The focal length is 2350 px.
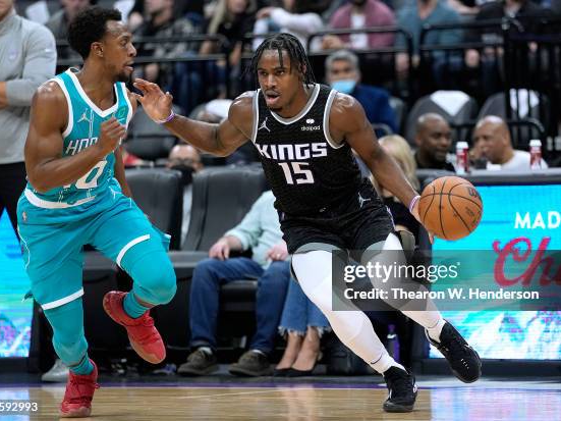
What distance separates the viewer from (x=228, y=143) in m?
12.6

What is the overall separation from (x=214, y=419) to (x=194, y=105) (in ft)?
40.0

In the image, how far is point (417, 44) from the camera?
22.9m

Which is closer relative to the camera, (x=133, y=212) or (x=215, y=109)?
(x=133, y=212)

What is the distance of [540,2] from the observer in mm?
23968

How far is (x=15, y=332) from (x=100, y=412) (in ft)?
16.2

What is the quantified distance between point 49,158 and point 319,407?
2.00 meters

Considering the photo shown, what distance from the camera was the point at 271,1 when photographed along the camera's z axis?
2558 cm

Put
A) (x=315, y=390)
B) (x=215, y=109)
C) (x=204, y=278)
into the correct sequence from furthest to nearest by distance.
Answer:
1. (x=215, y=109)
2. (x=204, y=278)
3. (x=315, y=390)

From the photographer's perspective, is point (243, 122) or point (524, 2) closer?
point (243, 122)

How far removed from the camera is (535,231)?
1489cm

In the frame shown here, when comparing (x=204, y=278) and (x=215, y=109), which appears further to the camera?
(x=215, y=109)

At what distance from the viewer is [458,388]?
45.0ft

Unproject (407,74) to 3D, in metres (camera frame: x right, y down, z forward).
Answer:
(1.21, -1.29, 22.43)

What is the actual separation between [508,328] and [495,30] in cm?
749

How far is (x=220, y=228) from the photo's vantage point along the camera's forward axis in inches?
717

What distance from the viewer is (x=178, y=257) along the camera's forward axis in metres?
17.4

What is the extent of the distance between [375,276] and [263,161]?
3.01ft

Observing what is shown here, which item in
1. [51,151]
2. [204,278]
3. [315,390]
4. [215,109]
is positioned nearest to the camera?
[51,151]

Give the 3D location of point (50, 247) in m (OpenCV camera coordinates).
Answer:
(-1.17, 0.19, 11.99)

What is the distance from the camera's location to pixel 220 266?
16.7 metres

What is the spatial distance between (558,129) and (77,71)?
949cm

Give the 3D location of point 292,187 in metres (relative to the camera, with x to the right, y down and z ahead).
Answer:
(0.06, -0.12, 12.05)
